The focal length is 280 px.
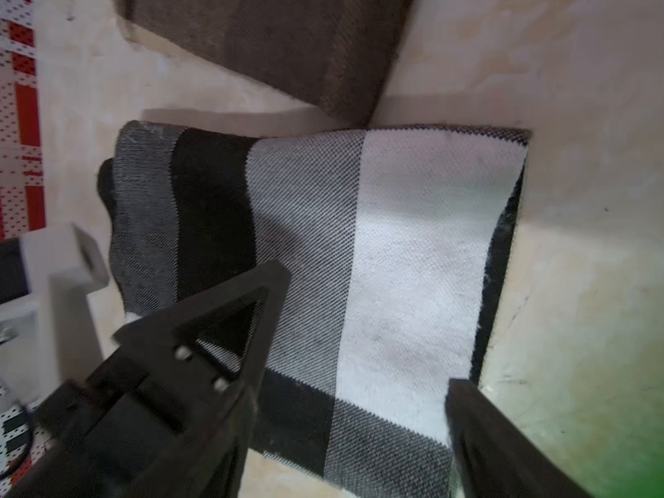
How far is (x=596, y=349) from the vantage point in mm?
141

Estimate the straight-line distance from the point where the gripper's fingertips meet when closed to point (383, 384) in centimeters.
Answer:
8.5

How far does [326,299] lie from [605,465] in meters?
0.173

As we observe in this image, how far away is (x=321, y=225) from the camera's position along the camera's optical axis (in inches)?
6.61

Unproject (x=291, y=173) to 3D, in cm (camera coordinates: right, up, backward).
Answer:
(-2.4, 4.3, -16.9)

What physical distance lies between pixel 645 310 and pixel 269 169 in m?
0.212

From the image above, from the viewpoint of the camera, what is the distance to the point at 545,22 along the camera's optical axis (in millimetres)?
134

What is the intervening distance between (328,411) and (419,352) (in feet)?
0.247

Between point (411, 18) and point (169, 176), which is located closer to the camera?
point (411, 18)

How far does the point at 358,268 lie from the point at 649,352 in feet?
0.493

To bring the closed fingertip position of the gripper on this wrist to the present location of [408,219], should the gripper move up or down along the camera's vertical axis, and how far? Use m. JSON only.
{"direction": "up", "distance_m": 0.064}

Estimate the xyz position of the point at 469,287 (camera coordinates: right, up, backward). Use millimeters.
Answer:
(74, -19, -146)

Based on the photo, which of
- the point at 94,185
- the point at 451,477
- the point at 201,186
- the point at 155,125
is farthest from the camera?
the point at 94,185

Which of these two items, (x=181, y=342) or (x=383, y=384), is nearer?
(x=181, y=342)

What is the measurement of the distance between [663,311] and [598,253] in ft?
0.121

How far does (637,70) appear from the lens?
0.122 meters

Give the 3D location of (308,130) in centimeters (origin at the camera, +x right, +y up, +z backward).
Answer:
(-1.5, 7.6, -19.1)

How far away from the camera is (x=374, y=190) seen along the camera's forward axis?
0.494 feet

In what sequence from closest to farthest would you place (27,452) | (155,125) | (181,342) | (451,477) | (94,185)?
(181,342)
(451,477)
(155,125)
(94,185)
(27,452)

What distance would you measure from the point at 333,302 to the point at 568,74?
0.166 meters

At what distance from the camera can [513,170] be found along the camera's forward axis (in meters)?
0.126

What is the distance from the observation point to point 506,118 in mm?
145

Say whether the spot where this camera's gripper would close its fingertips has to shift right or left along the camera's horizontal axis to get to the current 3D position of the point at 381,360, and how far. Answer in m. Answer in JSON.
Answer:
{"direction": "right", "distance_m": 0.026}

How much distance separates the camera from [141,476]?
0.062 m

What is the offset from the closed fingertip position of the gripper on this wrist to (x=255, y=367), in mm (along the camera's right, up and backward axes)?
(-42, -4, -42)

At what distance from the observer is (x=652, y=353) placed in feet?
0.432

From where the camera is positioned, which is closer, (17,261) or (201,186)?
(17,261)
